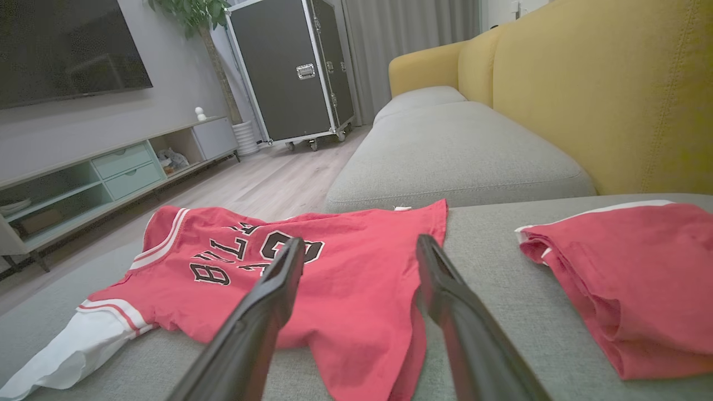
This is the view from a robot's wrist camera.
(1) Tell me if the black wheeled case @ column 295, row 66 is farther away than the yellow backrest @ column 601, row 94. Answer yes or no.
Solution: yes
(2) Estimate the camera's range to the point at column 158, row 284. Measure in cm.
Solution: 33.8
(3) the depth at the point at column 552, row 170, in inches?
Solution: 20.3
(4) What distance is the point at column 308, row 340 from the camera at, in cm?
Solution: 20.2
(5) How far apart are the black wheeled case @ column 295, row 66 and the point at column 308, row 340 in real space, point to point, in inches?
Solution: 103.2
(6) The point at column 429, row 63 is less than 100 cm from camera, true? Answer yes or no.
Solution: no
